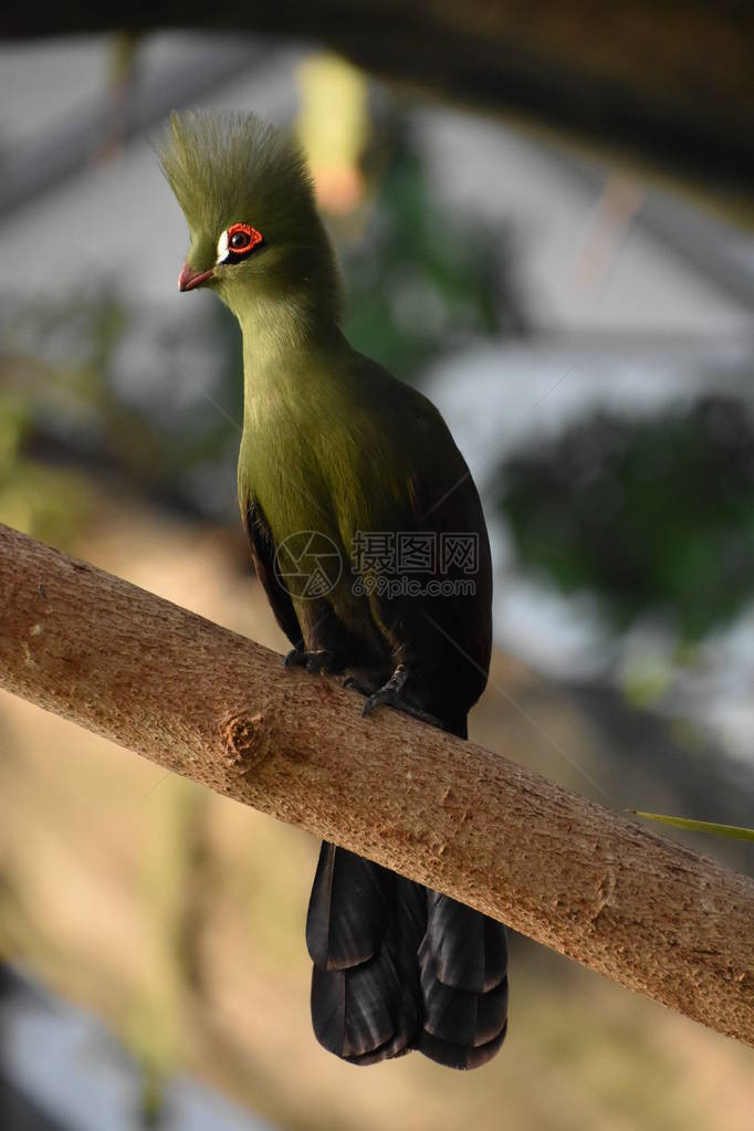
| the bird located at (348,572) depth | 30.2 inches |
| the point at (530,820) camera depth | 28.5 inches |
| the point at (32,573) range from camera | 28.9 inches |
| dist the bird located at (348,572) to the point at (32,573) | 5.3 inches |
